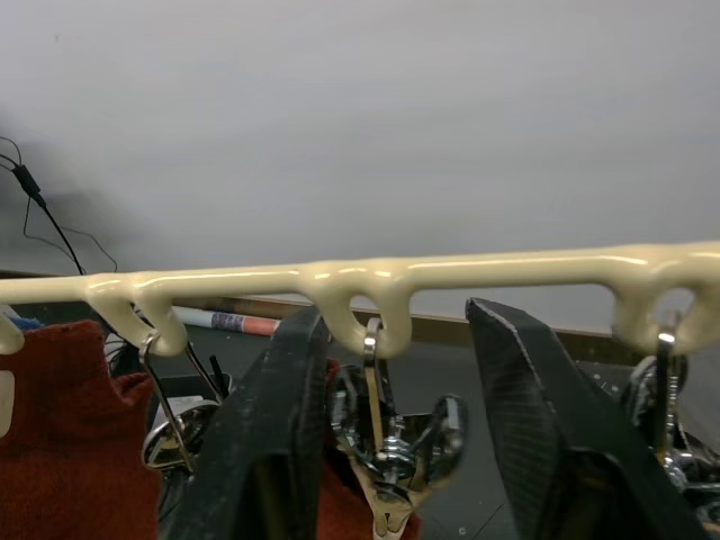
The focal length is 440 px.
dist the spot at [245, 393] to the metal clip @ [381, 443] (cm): 5
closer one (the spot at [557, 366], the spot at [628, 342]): spot at [557, 366]
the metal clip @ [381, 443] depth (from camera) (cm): 11
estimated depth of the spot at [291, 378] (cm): 7
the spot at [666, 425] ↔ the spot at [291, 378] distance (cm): 8
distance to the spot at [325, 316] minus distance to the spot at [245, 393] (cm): 3
